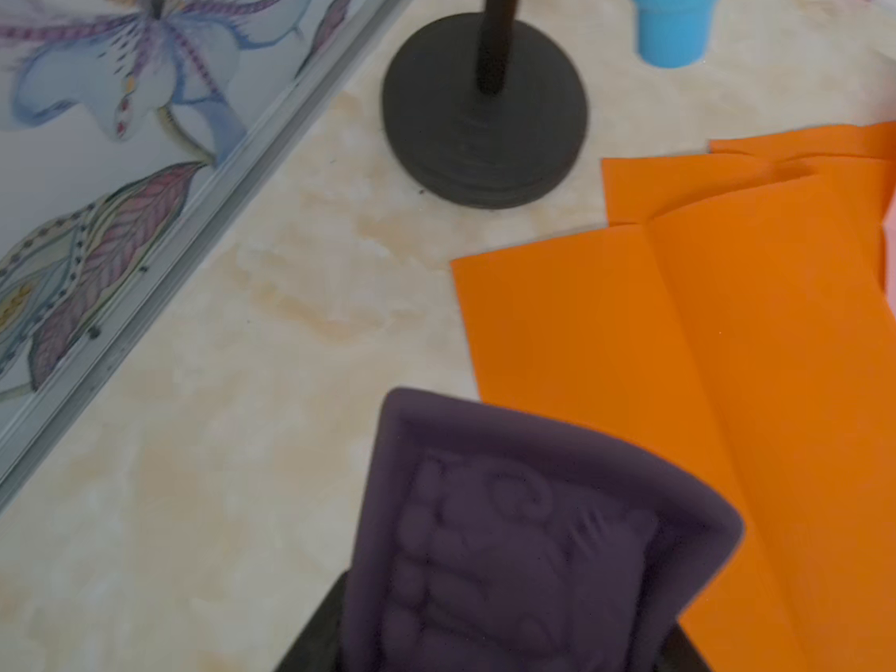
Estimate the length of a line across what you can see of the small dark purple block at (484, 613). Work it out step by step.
True size ≈ 4.4 cm
Opposite edges: (347, 586), (659, 648)
Size in the image = sqrt((659 - 347)^2 + (648 - 586)^2) = 318 px
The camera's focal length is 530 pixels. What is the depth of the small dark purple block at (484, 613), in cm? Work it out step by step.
Distance from the camera = focal length * true size / size in the image = 530 * 4.4 / 318 = 7.3 cm
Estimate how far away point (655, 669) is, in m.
0.07
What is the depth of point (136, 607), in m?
0.20
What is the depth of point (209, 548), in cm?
20.6
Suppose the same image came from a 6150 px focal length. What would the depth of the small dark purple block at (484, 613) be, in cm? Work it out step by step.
Distance from the camera = focal length * true size / size in the image = 6150 * 4.4 / 318 = 85.1 cm
